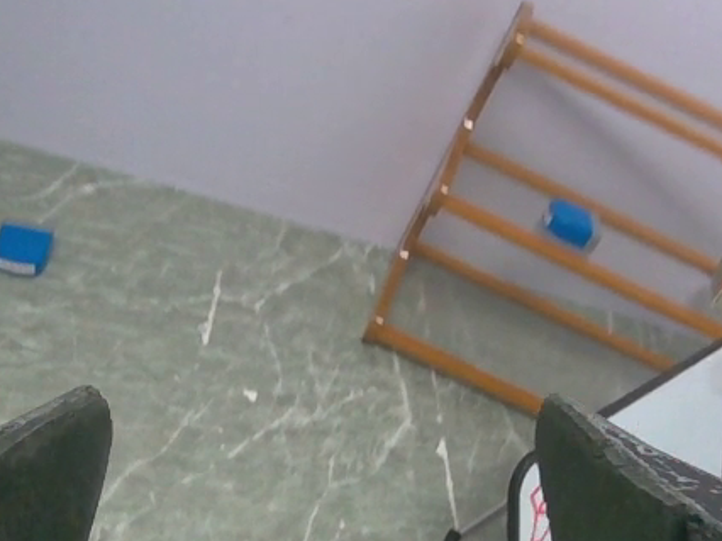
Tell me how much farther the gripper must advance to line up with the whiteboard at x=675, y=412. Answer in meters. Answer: 0.197 m or so.
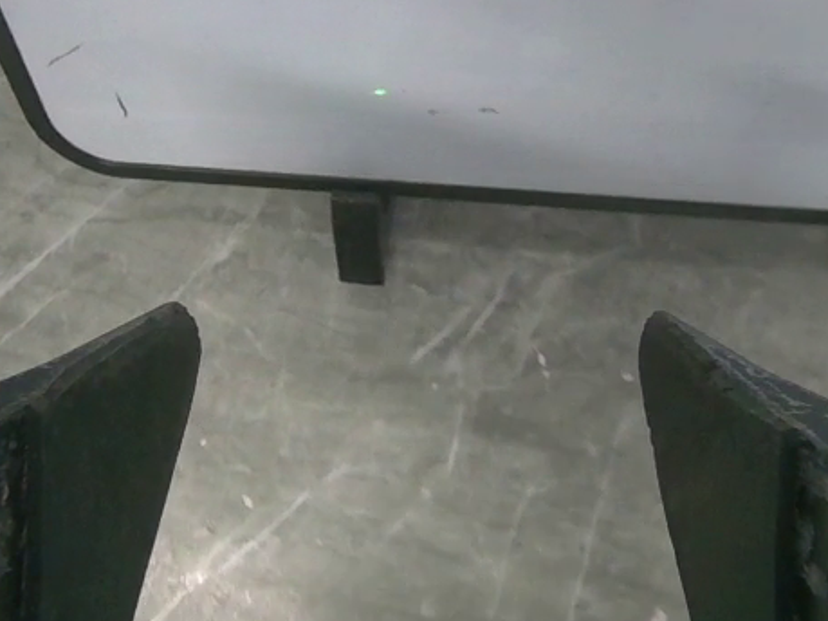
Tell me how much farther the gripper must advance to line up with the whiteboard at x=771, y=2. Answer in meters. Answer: 0.064 m or so.
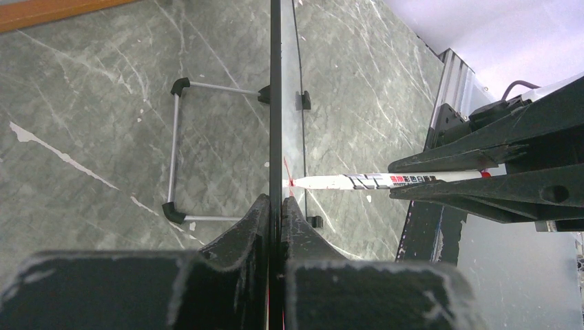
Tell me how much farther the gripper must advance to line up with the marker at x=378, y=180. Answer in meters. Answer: 0.029 m or so.
